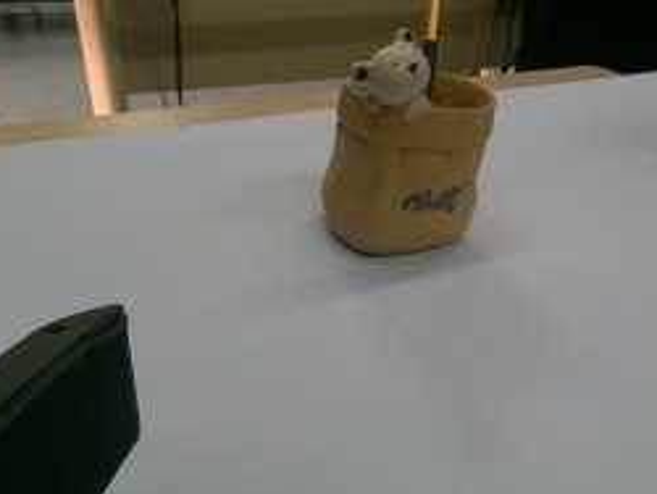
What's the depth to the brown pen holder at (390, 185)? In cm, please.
I'd say 27.4 centimetres.
